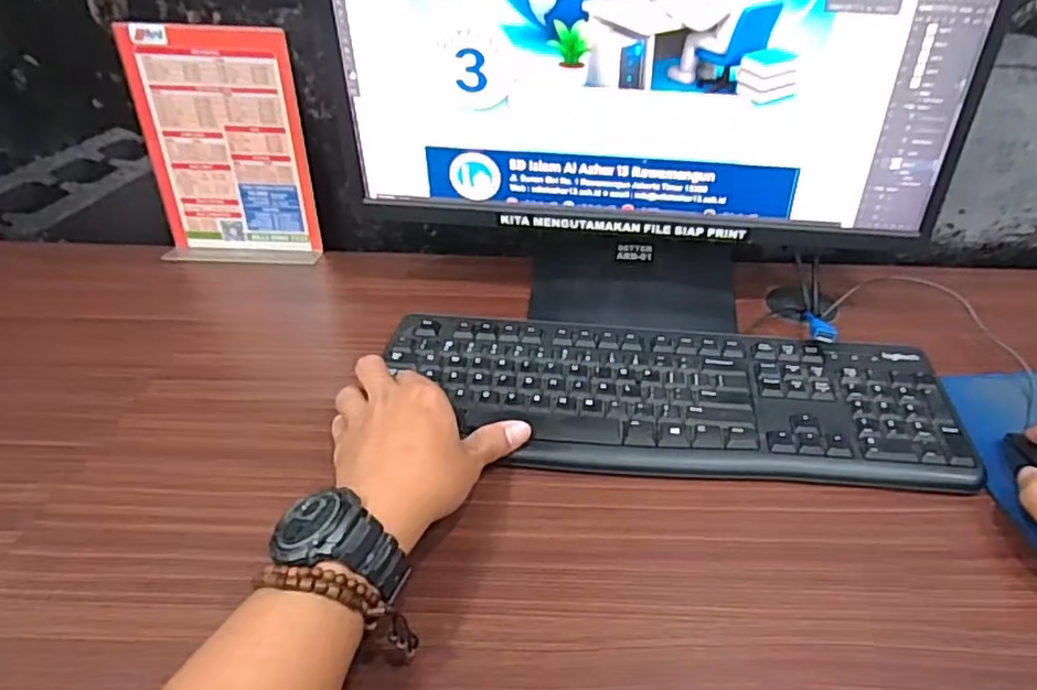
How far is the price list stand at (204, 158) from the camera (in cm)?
63.3
